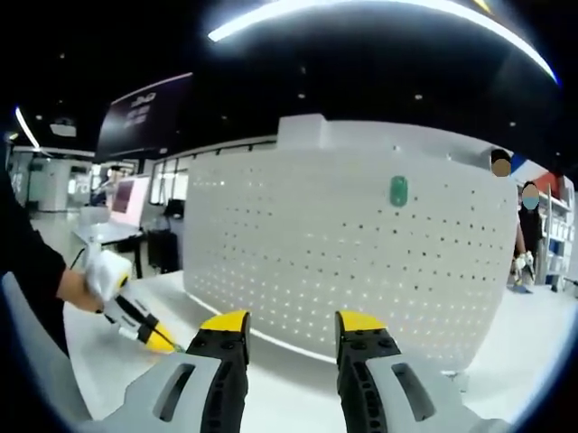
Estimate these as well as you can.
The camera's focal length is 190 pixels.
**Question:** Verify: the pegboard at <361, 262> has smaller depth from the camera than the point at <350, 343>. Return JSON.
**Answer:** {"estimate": false}

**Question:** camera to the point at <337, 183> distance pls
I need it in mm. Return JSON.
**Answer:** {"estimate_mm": 281}

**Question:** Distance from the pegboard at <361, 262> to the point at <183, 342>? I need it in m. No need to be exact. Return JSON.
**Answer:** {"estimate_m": 0.35}

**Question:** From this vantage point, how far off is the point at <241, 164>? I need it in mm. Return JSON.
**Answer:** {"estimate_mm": 358}

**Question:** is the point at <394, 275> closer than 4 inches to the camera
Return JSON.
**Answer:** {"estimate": false}

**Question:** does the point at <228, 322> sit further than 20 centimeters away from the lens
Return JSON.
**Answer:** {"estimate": false}

